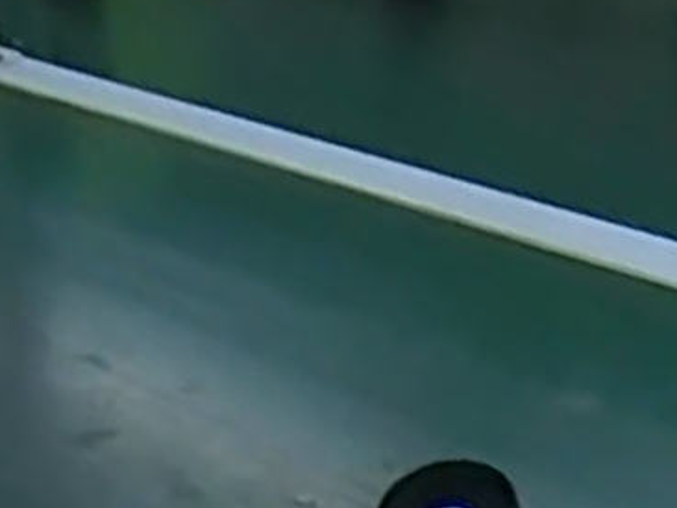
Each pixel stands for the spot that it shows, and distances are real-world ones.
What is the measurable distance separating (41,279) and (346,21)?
0.867 metres

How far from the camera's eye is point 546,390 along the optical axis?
0.851 meters

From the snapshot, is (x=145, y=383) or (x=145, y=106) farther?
(x=145, y=106)

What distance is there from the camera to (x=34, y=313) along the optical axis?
1.055 m

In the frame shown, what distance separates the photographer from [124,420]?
870 millimetres

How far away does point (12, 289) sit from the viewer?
107.7cm

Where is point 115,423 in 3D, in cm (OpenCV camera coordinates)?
(-13.5, 10.3, 87.3)

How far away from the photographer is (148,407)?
0.866 meters

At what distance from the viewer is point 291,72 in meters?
1.821

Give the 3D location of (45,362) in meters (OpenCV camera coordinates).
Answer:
(-0.206, 0.077, 1.016)

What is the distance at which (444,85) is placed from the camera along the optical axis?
5.254 feet

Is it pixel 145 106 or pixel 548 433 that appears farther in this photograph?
pixel 145 106

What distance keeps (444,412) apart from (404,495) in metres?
0.300

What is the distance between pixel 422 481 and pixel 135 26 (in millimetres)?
1260

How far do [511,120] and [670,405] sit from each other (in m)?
0.806

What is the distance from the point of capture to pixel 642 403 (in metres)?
0.835

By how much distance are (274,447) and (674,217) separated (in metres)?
0.836

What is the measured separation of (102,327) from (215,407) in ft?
0.453

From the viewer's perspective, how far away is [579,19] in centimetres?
156.8

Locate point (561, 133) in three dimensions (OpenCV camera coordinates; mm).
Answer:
(239, -128, 1591)
